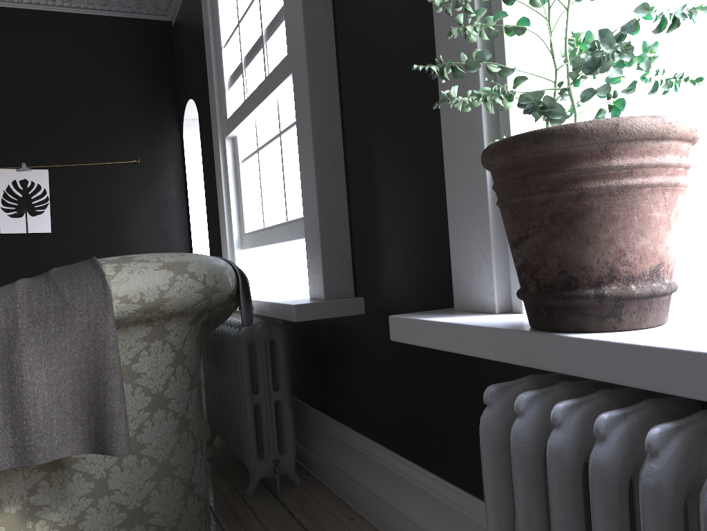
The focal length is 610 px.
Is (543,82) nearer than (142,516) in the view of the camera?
Yes

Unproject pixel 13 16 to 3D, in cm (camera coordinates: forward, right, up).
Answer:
(544, -302, 232)

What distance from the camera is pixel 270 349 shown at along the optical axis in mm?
3064

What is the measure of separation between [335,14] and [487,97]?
1479mm

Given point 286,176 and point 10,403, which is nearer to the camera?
point 10,403

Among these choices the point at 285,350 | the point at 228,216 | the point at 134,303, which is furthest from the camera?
the point at 228,216

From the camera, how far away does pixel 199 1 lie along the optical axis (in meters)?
4.77

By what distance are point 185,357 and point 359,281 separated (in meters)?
0.74

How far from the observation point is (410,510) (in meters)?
2.19

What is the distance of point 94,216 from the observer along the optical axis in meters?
5.71

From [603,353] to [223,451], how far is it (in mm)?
3029

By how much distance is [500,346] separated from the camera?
1.19m

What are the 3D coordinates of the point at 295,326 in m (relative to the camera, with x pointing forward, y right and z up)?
(3.27, -0.31, -0.26)

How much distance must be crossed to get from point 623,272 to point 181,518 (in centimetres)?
177

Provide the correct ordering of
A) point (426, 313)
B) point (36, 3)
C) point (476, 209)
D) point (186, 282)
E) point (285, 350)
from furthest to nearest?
point (36, 3)
point (285, 350)
point (186, 282)
point (426, 313)
point (476, 209)

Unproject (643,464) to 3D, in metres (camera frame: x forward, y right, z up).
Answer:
(0.88, 0.42, -0.27)

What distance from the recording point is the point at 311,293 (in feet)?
8.51

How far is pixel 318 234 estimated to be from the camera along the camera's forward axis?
246cm

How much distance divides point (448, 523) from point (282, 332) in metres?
1.27

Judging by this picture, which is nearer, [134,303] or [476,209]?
[476,209]

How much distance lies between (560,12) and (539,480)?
3.85ft

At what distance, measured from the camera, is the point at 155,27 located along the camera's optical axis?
593 centimetres

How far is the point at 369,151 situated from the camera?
2297 mm
